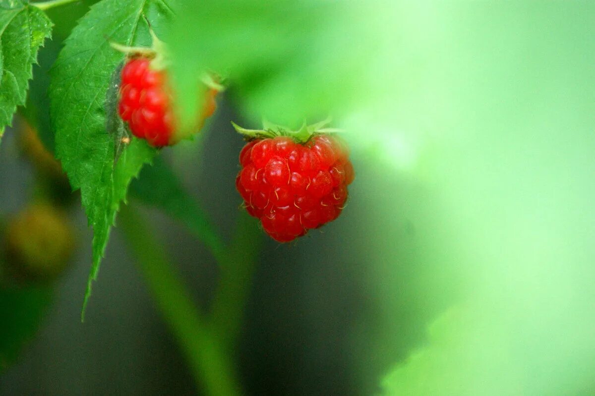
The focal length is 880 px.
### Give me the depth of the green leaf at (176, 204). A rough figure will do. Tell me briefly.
From the viewpoint of this photo, the green leaf at (176, 204) is 15 centimetres away.

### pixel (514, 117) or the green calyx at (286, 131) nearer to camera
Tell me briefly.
The nearer to the camera, of pixel (514, 117) and the green calyx at (286, 131), is pixel (514, 117).

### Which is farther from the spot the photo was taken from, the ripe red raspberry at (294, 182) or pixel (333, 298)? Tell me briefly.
Comparing pixel (333, 298) and the ripe red raspberry at (294, 182), the more distant object is pixel (333, 298).

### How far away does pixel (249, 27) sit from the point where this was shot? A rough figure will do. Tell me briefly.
Relative to the camera, pixel (249, 27) sits at a depth of 6 centimetres.

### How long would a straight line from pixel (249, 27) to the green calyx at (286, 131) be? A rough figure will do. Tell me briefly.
Straight-line distance, pixel (249, 27) to the green calyx at (286, 131): 4 centimetres.

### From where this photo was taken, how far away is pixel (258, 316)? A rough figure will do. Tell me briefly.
Along the camera's viewing axis, pixel (258, 316) is 20 centimetres out.

